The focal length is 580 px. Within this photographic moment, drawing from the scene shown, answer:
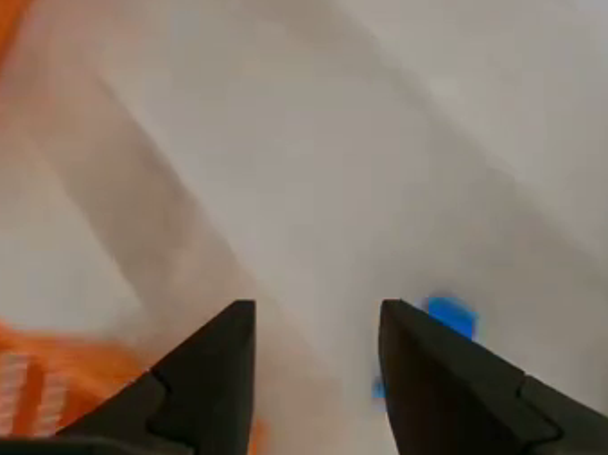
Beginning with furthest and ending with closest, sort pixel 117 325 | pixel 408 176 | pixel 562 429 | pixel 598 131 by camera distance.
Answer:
pixel 117 325
pixel 408 176
pixel 598 131
pixel 562 429

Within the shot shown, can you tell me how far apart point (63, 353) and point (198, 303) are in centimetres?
5.8

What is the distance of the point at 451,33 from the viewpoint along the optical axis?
8.12 inches

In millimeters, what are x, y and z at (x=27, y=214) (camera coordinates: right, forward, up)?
(-135, 274, 7)

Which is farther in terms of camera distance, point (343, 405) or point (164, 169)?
point (164, 169)

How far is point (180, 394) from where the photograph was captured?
67 millimetres

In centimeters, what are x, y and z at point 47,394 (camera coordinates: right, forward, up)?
(-10.9, 23.7, -7.1)

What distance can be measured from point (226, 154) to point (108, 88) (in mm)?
70

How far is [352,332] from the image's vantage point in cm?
21.6

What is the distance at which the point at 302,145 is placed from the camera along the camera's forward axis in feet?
0.737

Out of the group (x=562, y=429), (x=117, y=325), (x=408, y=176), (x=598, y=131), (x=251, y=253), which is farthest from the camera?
(x=117, y=325)

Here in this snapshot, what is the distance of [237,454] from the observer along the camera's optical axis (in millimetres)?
82

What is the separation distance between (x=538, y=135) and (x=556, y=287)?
50 mm

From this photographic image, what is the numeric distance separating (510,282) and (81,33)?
0.216m

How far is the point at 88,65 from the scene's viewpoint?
0.263 m

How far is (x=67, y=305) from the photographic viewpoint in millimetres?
263

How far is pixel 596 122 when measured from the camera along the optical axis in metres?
0.190

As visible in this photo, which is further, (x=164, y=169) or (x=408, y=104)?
(x=164, y=169)

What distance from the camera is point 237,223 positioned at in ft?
0.766

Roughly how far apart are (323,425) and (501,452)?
0.536 feet

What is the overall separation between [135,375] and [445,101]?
0.154m

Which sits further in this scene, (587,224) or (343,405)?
(343,405)

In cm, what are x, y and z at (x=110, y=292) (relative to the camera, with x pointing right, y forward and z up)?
(-8.7, 25.5, -2.9)
